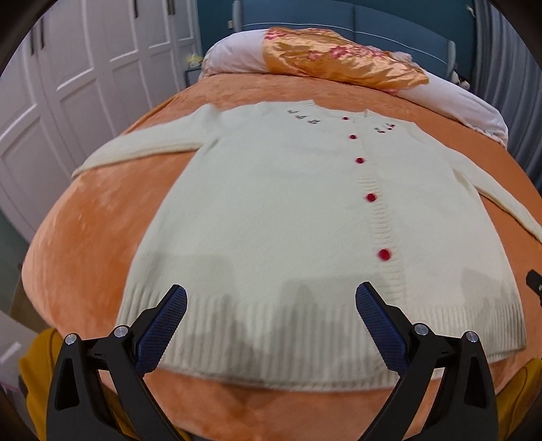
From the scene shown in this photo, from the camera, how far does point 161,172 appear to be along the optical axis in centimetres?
28.6

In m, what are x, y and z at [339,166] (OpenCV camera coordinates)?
(0.095, -0.088, 0.277)

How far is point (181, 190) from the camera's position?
243 millimetres

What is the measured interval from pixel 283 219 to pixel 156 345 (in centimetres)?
17.0

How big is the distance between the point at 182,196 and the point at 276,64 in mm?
855

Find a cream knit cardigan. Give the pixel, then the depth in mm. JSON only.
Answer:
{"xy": [277, 210], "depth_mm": 225}

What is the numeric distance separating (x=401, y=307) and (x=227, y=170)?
25.7 centimetres

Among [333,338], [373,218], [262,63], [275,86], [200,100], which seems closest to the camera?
[333,338]

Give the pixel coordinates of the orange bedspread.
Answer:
[84,217]

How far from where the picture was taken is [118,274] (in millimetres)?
177

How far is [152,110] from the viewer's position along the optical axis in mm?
484

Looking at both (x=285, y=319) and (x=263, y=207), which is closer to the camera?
(x=285, y=319)

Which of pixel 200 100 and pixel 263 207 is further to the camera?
pixel 200 100

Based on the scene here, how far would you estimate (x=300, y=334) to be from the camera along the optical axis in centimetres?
14.4

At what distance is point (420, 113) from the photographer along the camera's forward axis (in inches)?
20.88

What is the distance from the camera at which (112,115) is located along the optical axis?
0.813 m

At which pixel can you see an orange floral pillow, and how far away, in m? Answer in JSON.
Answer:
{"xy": [338, 64], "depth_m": 0.648}

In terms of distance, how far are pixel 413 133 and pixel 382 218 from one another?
32.2 centimetres

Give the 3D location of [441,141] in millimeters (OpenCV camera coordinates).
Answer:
(452, -233, 388)

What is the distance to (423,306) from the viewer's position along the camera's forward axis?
0.478ft
